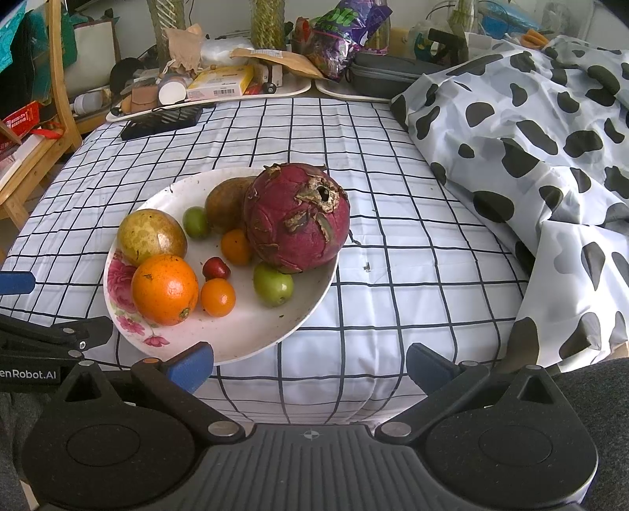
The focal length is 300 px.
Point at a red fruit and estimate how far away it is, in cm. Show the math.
Pixel: (215, 268)
Opposite edges: (202, 269), (229, 267)
Size in pixels = √((229 − 202)² + (269 − 267)²) = 27 px
Real size ≈ 2.1 cm
Depth = focal length × real size ÷ size in pixels = 300 × 2.1 ÷ 27 = 23.3 cm
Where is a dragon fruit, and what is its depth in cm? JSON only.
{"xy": [295, 212], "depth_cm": 16.8}
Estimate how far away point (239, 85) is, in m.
0.435
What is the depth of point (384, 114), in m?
0.426
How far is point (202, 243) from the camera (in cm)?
25.5
